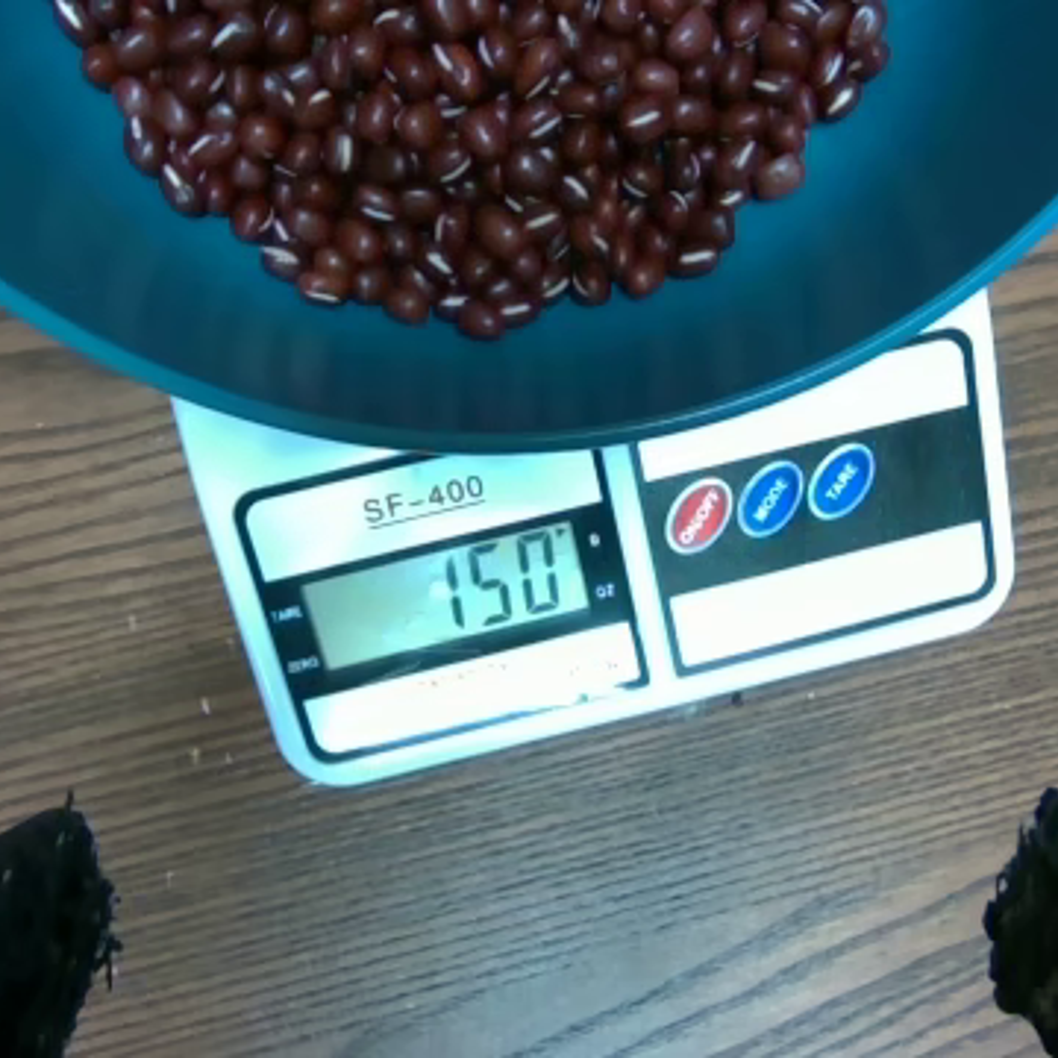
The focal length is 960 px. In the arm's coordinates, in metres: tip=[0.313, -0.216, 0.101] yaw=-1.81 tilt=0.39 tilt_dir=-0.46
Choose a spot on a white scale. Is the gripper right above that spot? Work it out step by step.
White scale: at (495, 601)
Where the gripper would land: (527, 665)
Gap right in the picture ≈ -0.006 m
Gap up in the picture ≈ 0.014 m
Picture right, in the arm's axes = (cos(yaw), sin(yaw)) = (cos(-1.81), sin(-1.81)) = (-0.237, -0.972)
Picture up, in the arm's axes = (-sin(yaw), cos(yaw)) = (0.972, -0.237)
Move = gap right · picture right + gap up · picture up = -0.006 · (-0.237, -0.972) + 0.014 · (0.972, -0.237) = (0.015, 0.003) m
Goal = tip + move = (0.313, -0.216) + (0.015, 0.003) = (0.328, -0.213) m
Distance to move = √(0.015² + 0.003²) = 0.015 m
Lined up (within 0.02 m)? 0.015 < 0.02, so yes
